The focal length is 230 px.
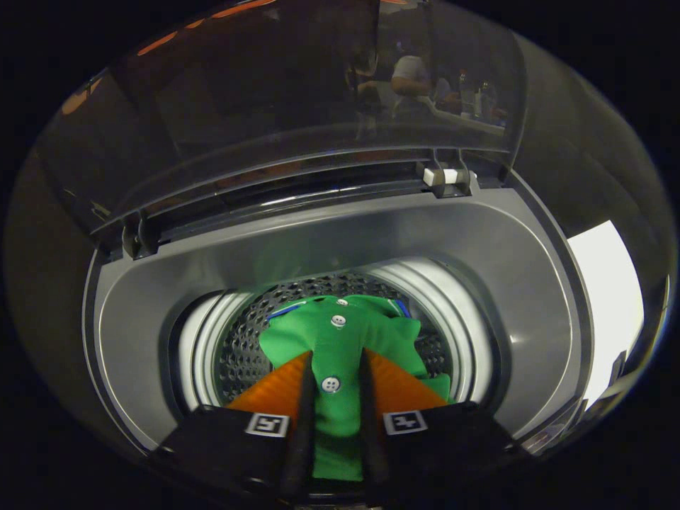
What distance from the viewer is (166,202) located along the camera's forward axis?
0.467 feet

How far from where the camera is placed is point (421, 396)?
3.12 inches

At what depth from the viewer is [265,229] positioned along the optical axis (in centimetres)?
13.8

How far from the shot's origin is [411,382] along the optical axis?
0.301 ft

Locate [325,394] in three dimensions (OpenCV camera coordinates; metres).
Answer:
(-0.007, 0.077, 0.092)

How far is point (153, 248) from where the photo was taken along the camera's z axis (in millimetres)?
150

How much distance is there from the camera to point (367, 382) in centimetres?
9.5

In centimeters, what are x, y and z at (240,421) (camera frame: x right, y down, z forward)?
(-3.5, 6.6, 5.5)

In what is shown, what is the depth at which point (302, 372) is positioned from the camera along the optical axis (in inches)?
4.14

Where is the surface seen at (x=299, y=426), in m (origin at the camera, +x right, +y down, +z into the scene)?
(-0.015, 0.071, 0.061)

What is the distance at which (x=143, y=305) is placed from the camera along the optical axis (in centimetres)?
14.6

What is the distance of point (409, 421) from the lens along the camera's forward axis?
0.188 feet
